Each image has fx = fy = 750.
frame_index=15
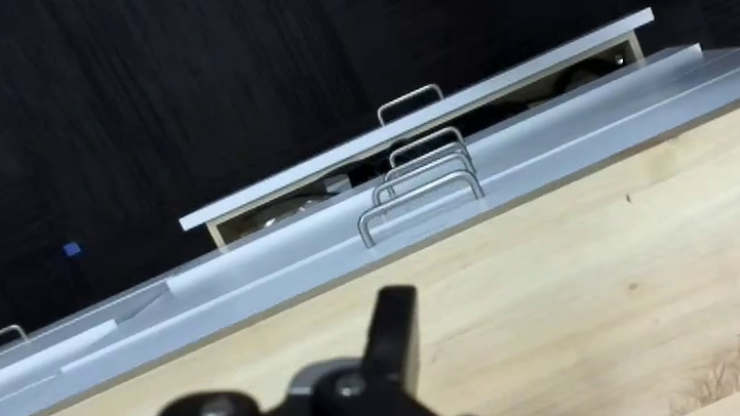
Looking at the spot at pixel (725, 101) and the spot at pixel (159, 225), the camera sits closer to the spot at pixel (725, 101).
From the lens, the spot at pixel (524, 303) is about 0.52 metres away.
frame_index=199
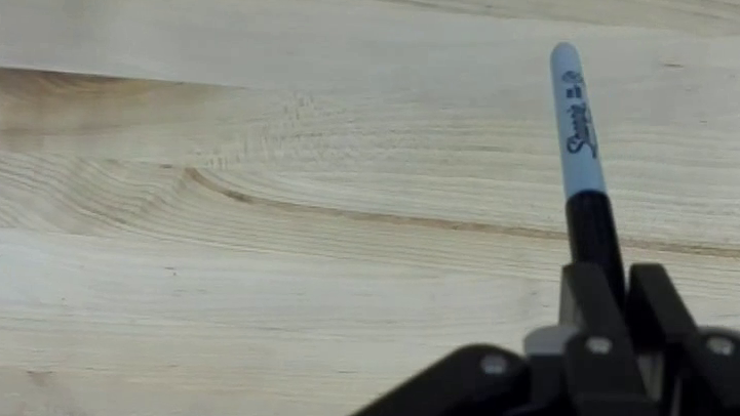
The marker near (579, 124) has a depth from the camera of 0.21 metres.
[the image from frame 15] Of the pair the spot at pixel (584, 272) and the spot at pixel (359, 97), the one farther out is the spot at pixel (359, 97).
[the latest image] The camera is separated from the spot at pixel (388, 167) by 0.38 metres.
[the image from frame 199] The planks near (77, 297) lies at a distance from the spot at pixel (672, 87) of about 0.33 metres.
